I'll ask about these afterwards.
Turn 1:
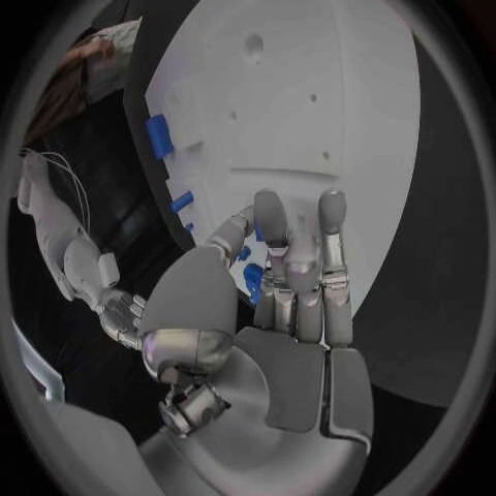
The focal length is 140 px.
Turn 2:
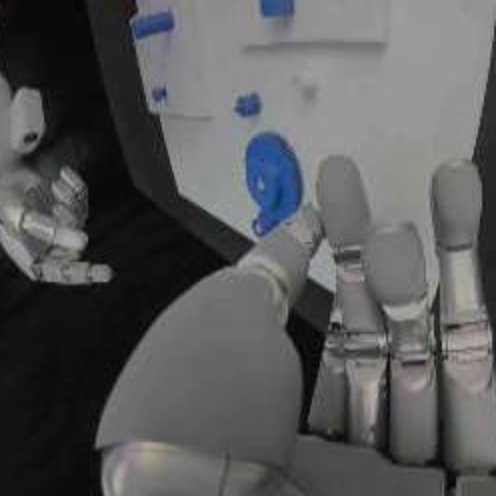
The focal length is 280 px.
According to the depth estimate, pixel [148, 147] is 48.0 cm from the camera.
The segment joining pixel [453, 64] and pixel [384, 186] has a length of 7.3 cm.
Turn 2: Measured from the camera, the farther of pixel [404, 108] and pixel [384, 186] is pixel [384, 186].
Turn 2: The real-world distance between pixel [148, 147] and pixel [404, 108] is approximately 45.4 cm.
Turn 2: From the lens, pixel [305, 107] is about 17.4 cm away.
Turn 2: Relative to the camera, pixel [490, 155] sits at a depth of 9.7 cm.
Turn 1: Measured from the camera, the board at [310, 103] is 6.6 cm away.
